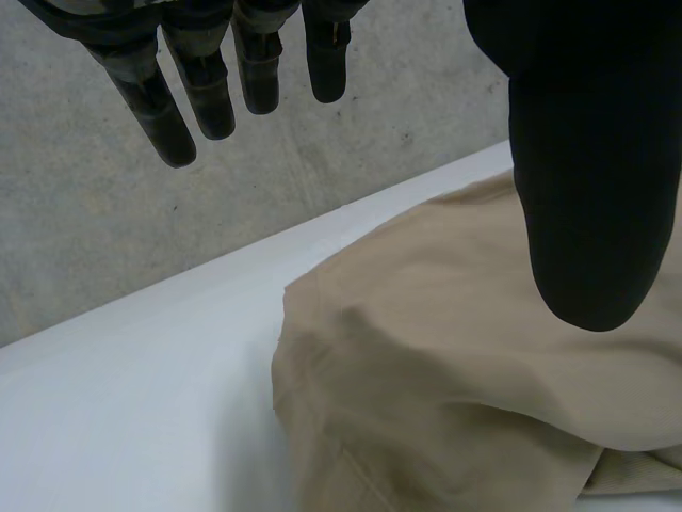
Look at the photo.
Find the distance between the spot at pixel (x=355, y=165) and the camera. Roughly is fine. It's about 75cm away.
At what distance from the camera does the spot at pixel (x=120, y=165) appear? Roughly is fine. About 62cm.
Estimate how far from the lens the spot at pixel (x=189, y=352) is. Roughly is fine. Roughly 39cm from the viewpoint.
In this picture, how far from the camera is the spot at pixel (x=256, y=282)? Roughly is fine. Its depth is about 51cm.
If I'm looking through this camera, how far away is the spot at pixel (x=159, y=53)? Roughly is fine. Roughly 60cm from the viewpoint.
